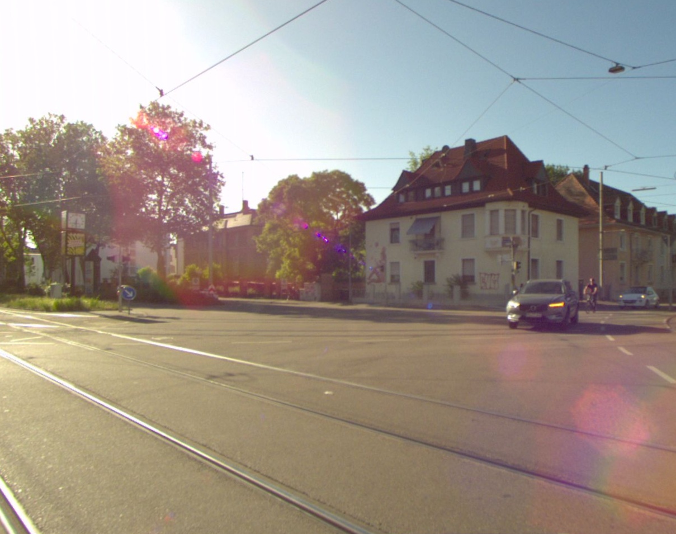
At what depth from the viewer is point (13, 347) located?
45.9 feet

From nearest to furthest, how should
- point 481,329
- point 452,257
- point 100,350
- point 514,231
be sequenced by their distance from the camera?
1. point 100,350
2. point 481,329
3. point 514,231
4. point 452,257

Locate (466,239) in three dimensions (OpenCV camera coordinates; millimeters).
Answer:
(9864, -2052, 37322)

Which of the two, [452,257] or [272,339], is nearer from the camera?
[272,339]

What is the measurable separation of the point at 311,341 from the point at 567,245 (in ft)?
105

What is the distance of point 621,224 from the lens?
4672cm

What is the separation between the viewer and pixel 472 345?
1302cm

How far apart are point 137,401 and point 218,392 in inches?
44.4

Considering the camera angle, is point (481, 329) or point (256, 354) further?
point (481, 329)

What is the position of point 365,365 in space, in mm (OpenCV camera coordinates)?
(621, 1920, 9907)

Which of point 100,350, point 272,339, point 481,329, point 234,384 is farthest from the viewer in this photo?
point 481,329

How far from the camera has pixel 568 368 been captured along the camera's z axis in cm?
918

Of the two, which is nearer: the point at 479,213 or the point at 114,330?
the point at 114,330

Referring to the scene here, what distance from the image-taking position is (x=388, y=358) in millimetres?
10682

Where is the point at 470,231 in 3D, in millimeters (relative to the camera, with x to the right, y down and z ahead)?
(10074, -2650, 37060)

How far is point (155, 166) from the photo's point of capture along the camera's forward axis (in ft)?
139

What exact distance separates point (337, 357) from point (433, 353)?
2298 millimetres

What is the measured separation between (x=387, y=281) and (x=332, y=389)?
32.7 metres

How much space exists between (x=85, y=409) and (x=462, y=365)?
21.0 ft

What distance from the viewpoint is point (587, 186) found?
52006 millimetres

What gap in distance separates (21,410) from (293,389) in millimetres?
3554

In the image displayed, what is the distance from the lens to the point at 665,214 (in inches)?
2323

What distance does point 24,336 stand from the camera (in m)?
16.7
